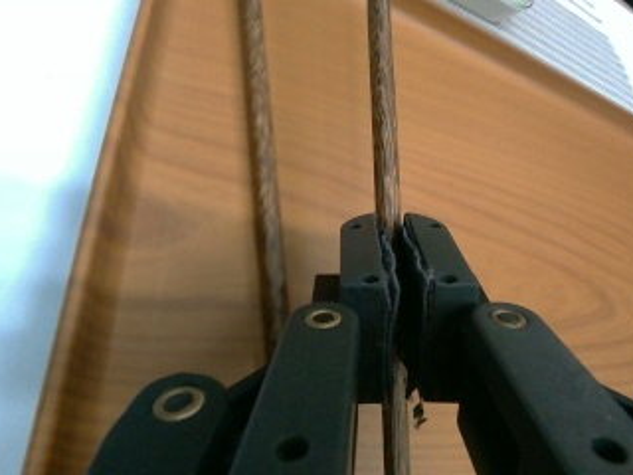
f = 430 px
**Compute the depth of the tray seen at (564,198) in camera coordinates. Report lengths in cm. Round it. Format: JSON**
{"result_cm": 21}

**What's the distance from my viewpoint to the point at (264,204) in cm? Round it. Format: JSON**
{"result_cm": 13}

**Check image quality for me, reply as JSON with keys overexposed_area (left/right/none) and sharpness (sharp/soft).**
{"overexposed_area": "left", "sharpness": "soft"}

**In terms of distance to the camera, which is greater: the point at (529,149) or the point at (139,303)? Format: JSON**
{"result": "point at (529,149)"}

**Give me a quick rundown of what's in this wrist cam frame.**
A black two-finger gripper has a thin brown stick between its fingertips, over a wood-grain surface with a raised edge that looks like a tray. A second similar stick lies to the left. There's a bright, pale area on the left and a ribbed light grey surface with a partly visible pale object at the top right.

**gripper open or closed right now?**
It's closed on a thin brown stick.

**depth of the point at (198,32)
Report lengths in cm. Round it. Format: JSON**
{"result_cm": 14}

